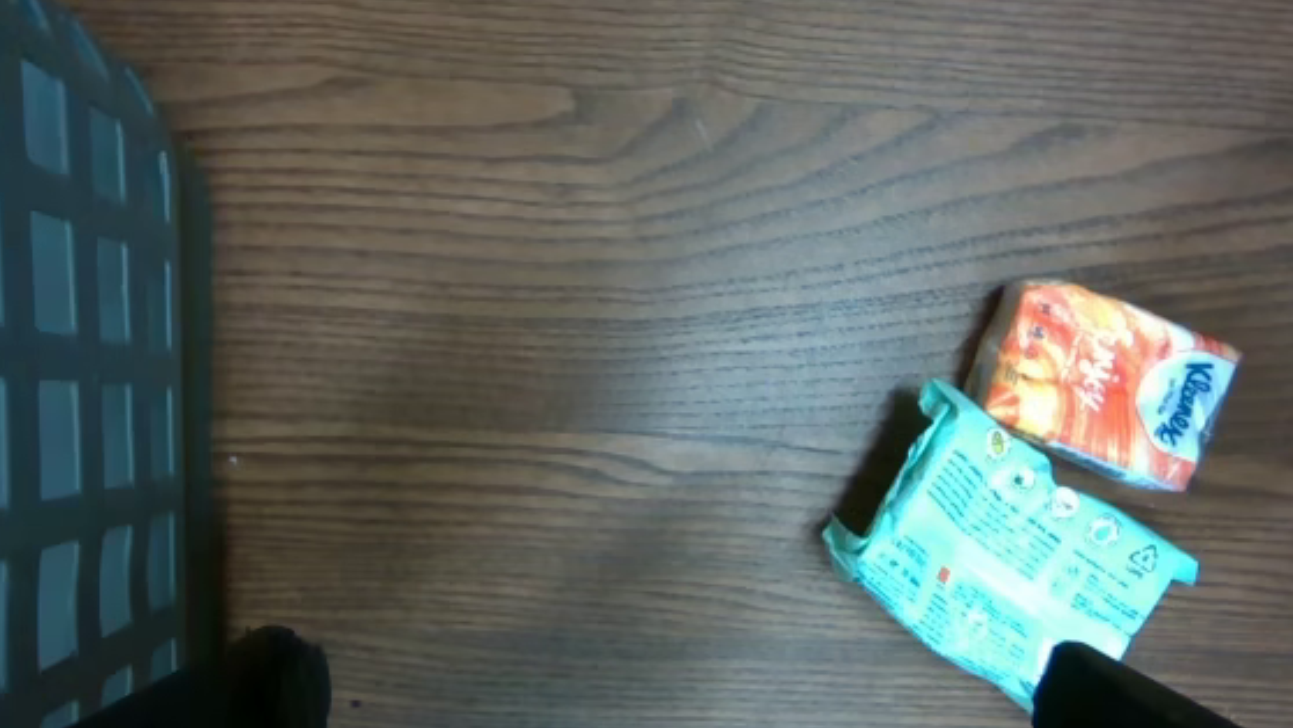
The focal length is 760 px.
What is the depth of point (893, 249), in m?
0.272
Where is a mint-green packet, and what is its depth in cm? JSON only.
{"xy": [1004, 564], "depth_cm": 25.0}
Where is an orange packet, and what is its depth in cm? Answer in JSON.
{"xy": [1097, 374], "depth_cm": 25.0}
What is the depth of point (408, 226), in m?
0.263
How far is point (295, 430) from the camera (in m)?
0.261
